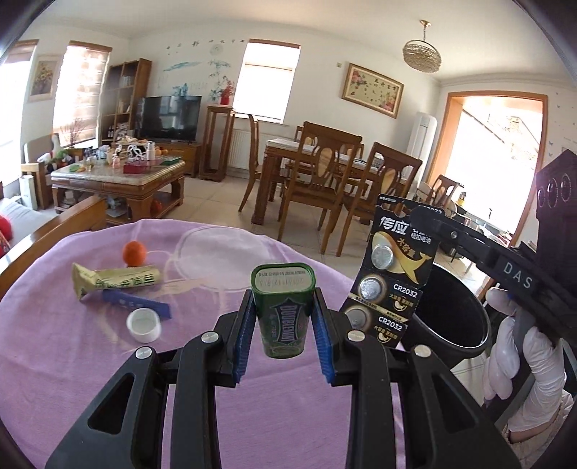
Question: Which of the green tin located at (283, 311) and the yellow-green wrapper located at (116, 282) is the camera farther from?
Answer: yellow-green wrapper

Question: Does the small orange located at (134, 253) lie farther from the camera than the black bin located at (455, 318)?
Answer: no

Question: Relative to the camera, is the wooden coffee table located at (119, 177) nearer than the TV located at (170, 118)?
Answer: yes

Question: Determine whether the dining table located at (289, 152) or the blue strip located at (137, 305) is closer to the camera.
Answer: blue strip

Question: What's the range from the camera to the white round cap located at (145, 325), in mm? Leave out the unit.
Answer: 199

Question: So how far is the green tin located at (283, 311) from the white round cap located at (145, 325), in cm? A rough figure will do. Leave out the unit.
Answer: 19

